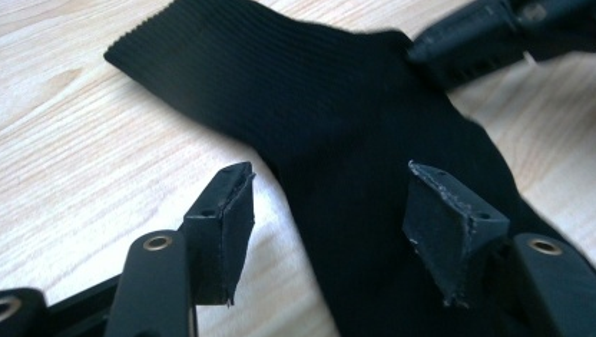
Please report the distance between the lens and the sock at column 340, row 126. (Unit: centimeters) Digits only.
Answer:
11.9
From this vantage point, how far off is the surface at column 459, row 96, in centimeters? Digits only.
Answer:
14.7
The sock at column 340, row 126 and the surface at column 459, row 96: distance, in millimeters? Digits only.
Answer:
69
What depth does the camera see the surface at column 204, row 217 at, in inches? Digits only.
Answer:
2.7
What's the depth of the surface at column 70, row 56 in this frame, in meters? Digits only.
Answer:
0.163
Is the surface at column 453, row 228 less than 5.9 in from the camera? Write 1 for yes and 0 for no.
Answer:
1
